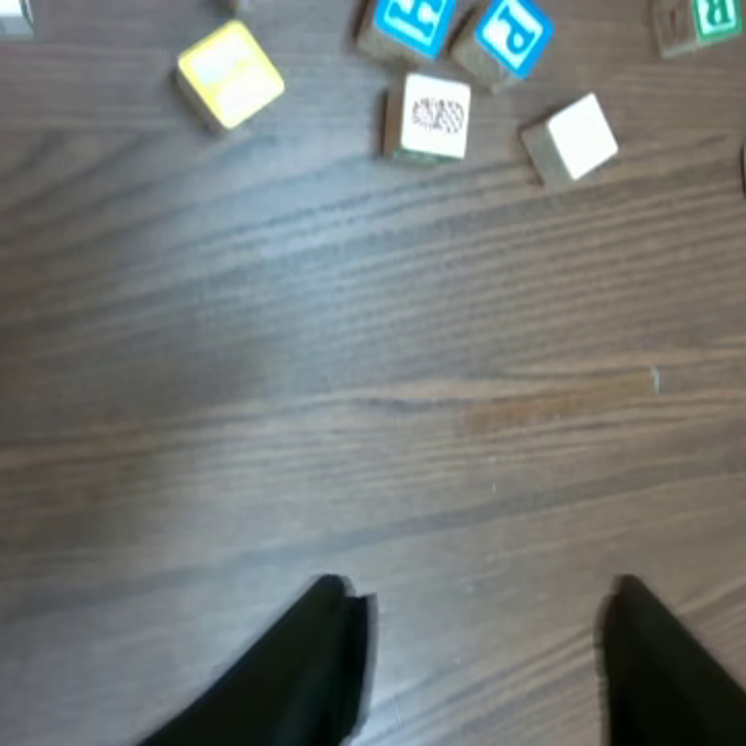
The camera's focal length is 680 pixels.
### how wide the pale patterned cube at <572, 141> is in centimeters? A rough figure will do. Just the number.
4

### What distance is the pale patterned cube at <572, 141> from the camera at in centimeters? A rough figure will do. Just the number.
32

